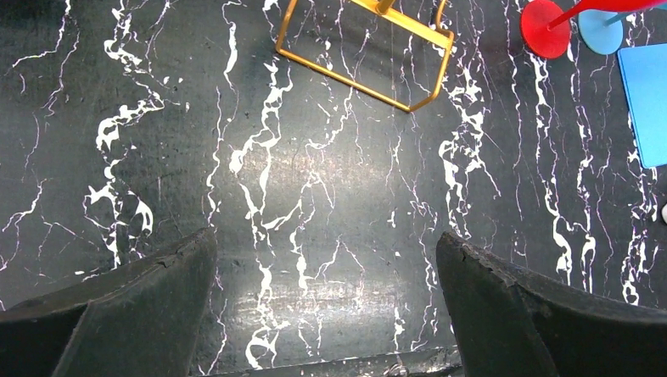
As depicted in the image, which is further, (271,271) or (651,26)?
(651,26)

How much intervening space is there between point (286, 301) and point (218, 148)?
0.15 metres

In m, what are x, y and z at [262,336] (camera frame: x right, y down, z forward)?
(-0.063, 0.132, 0.322)

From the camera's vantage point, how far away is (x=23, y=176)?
0.28 m

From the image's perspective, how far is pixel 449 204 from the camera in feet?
1.27

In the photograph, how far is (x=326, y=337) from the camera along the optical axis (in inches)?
13.32

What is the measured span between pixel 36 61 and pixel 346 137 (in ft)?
0.87

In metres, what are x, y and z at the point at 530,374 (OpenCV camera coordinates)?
(0.043, 0.041, 0.079)

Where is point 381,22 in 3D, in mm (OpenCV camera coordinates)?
(50, -174, 385)

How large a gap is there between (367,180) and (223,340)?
196 mm

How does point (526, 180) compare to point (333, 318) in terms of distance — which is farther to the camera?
point (526, 180)

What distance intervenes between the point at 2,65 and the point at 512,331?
38.5 centimetres

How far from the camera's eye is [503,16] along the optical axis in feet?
1.42

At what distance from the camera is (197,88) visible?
1.067 feet

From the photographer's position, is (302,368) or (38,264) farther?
(302,368)

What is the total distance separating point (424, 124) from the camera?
38.8 cm

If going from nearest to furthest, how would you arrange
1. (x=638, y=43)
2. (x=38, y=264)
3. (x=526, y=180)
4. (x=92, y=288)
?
(x=92, y=288), (x=38, y=264), (x=526, y=180), (x=638, y=43)

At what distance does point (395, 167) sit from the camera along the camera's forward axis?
37.4 centimetres

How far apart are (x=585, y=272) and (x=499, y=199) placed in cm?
14.8

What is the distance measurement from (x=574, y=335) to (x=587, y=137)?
1.584 ft

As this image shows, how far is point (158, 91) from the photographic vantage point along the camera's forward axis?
31.6 centimetres

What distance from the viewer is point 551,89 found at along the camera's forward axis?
443 millimetres

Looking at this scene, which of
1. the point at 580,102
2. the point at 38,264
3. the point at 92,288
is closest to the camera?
the point at 92,288
